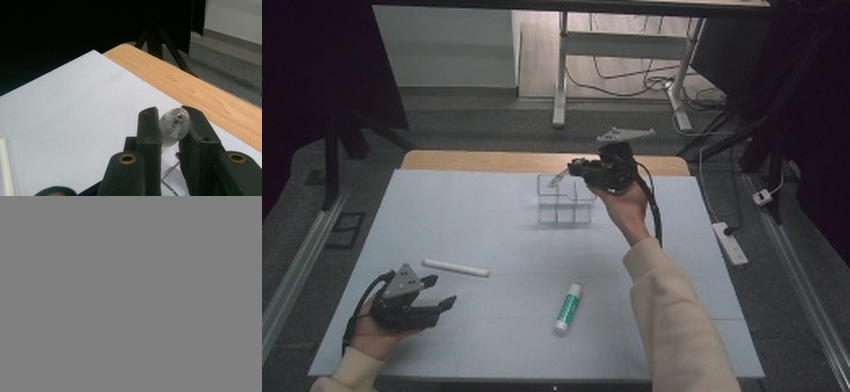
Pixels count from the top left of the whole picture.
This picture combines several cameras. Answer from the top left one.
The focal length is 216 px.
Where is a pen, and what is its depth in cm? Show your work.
Position in the image: (173, 126)
Endpoints: (172, 109), (178, 141)
Apparent size = √((178 − 172)² + (141 − 109)²) = 33 px
Actual size ≈ 1.4 cm
Depth = focal length × actual size ÷ apparent size = 216 × 1.4 ÷ 33 = 9.2 cm
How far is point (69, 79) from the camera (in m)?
0.48
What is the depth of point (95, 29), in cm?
112.3
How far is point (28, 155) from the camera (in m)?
0.35
